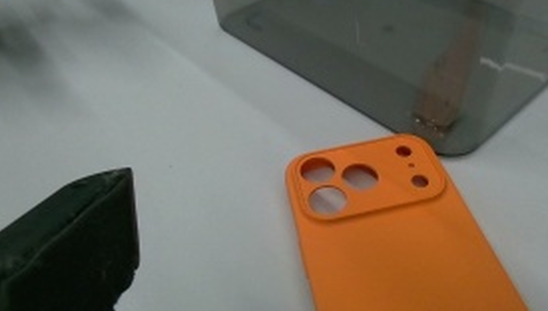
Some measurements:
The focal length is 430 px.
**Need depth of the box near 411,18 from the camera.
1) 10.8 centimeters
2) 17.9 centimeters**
2) 17.9 centimeters

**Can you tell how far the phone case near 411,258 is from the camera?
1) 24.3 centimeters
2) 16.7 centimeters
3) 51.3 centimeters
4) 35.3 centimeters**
2) 16.7 centimeters

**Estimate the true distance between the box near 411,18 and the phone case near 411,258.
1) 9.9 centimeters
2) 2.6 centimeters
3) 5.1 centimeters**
1) 9.9 centimeters

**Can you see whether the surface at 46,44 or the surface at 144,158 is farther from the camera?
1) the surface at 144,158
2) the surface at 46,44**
2) the surface at 46,44

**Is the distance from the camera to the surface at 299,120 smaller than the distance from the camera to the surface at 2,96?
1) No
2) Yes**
2) Yes

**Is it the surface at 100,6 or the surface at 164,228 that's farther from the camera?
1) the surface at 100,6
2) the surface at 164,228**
1) the surface at 100,6

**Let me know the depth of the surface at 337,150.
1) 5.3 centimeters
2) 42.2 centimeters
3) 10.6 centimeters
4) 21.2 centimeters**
4) 21.2 centimeters

